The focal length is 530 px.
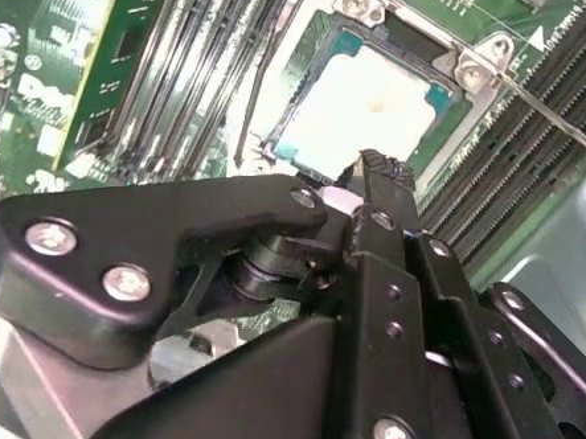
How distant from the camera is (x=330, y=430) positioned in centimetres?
6.5

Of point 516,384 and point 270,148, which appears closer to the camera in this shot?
point 516,384

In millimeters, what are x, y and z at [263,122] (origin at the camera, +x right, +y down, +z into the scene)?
(-10, -36, 195)

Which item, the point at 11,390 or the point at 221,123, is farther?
the point at 221,123

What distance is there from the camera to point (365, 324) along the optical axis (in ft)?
0.260

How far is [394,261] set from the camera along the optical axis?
10.8cm

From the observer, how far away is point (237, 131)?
19.9cm

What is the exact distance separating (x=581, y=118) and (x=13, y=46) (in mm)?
204

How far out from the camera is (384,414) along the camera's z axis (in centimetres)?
6.5

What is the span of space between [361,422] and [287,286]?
5.1cm

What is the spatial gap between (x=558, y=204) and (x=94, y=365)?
7.62 inches

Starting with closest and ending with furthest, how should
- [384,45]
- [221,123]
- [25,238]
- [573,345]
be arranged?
[25,238], [573,345], [384,45], [221,123]

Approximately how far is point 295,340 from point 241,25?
0.129 metres

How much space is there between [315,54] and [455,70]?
4.8 cm

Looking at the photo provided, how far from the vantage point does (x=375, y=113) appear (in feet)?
0.601

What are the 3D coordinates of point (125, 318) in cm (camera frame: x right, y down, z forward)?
(-2.1, 1.2, 6.7)

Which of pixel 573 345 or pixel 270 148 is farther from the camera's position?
pixel 270 148

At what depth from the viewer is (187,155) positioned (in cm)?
20.5

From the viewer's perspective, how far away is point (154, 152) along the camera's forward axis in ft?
0.669

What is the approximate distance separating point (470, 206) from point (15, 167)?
183 mm

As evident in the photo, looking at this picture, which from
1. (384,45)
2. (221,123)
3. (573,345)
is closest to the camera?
(573,345)

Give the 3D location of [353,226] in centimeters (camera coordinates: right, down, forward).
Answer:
(1.3, 0.2, 11.5)

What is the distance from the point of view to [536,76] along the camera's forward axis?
17.8 centimetres
